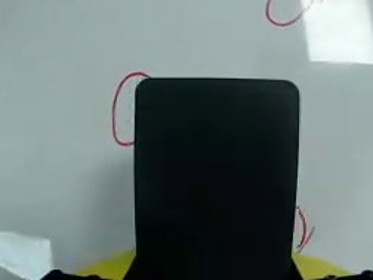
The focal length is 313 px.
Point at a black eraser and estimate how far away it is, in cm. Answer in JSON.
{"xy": [216, 181], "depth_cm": 8.6}
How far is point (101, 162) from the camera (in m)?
0.179
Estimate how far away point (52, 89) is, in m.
0.179
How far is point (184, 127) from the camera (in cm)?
8.6
